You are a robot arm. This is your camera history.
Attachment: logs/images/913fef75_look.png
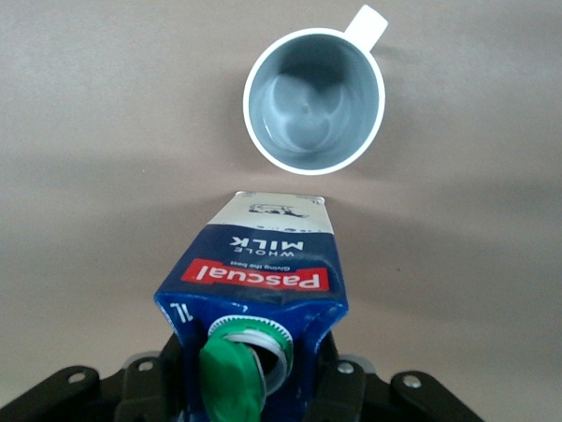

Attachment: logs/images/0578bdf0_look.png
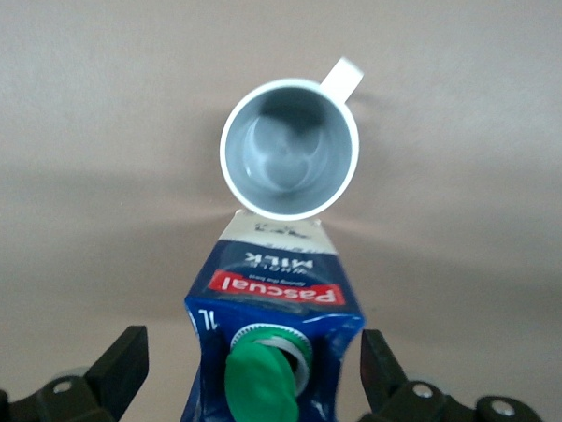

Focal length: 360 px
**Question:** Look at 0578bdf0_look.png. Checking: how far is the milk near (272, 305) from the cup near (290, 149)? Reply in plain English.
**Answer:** The 3D distance between the milk near (272, 305) and the cup near (290, 149) comes to 188 millimeters.

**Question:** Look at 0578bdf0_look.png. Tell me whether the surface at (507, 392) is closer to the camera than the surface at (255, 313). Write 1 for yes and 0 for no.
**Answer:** 0

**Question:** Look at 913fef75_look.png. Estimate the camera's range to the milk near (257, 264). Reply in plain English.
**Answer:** From the lens, the milk near (257, 264) is about 150 millimeters away.

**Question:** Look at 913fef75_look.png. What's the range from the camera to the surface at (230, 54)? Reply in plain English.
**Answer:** Judging by eye, the surface at (230, 54) is 291 millimeters from the camera.

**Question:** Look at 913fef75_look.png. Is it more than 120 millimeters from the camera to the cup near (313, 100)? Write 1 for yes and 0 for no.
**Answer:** 1

